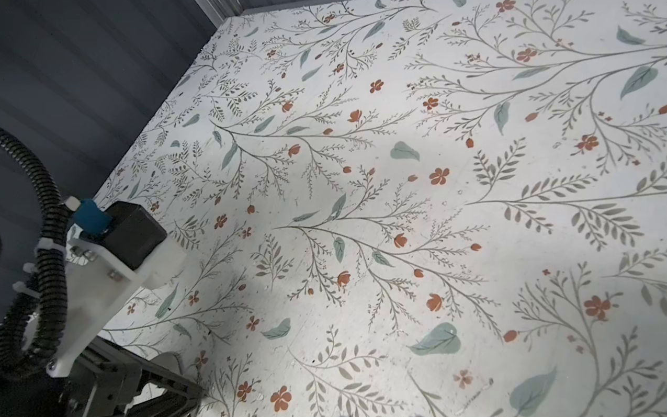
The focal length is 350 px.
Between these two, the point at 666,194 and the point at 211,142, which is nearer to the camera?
the point at 666,194

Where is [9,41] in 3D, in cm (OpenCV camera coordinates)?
(-41.2, -19.9, 53.2)

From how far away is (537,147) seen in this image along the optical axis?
0.25 meters

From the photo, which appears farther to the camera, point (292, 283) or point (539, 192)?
point (292, 283)

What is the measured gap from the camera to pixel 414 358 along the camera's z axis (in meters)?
0.22

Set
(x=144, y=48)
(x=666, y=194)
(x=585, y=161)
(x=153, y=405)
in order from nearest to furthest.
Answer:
1. (x=666, y=194)
2. (x=585, y=161)
3. (x=153, y=405)
4. (x=144, y=48)

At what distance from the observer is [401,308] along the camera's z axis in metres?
0.24

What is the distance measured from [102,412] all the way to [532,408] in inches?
9.25

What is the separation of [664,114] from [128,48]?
704 millimetres

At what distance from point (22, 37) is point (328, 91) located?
0.43 meters

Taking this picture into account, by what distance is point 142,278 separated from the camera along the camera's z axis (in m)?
0.23

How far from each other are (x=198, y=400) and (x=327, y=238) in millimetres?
155

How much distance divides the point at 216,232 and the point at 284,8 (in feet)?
1.30

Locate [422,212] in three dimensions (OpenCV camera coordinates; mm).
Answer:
(72, 3, 274)

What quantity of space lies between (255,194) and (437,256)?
0.702 ft

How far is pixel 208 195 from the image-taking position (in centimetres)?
42.8

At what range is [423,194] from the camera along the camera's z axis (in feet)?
0.93

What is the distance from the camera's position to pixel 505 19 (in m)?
0.34

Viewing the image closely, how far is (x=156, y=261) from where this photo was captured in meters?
0.24

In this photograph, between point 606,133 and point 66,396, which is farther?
point 606,133

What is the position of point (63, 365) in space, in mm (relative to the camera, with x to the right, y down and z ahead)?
(-136, 76, 195)

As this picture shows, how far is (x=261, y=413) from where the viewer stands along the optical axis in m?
0.26

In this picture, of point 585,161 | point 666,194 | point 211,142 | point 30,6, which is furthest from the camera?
point 30,6
